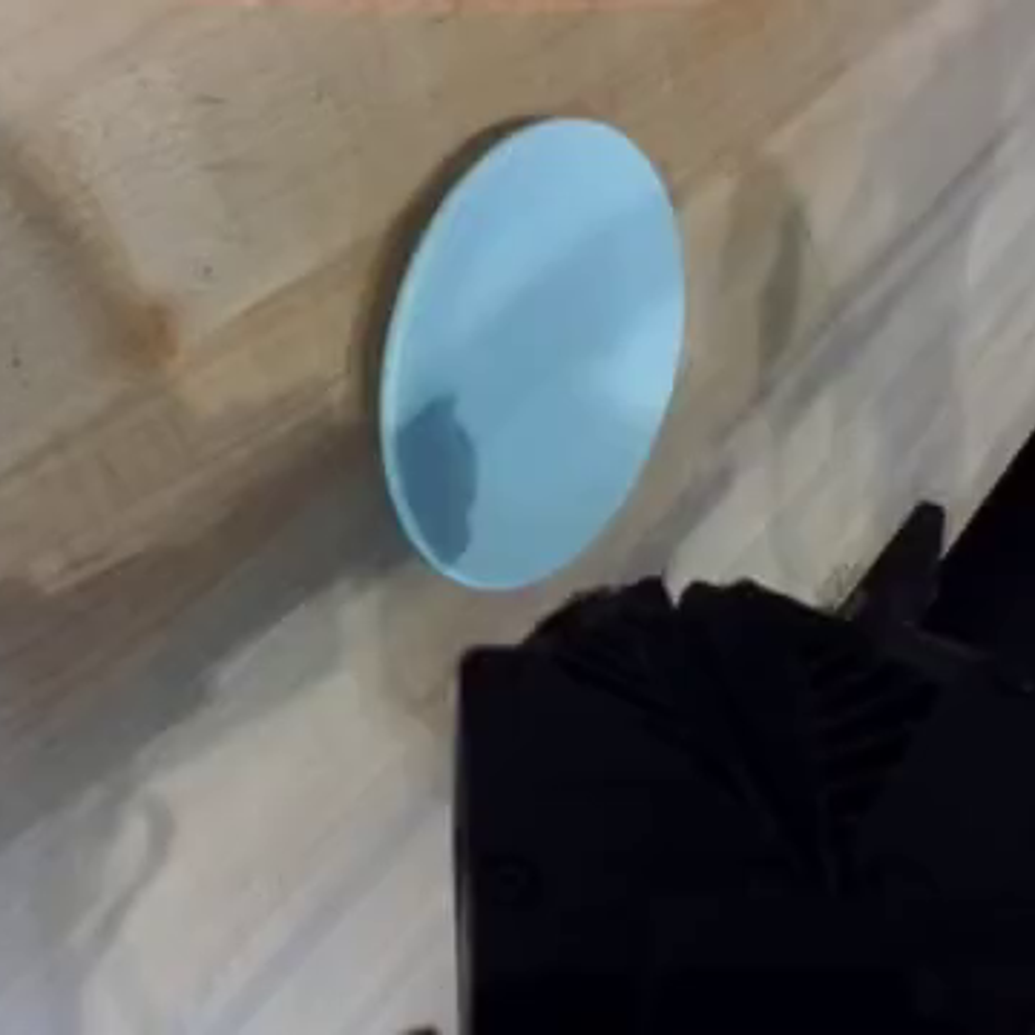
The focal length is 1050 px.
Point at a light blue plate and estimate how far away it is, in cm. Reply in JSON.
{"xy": [536, 340], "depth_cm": 25.6}
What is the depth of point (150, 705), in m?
0.21
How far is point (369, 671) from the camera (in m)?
0.25
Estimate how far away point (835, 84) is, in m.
0.34
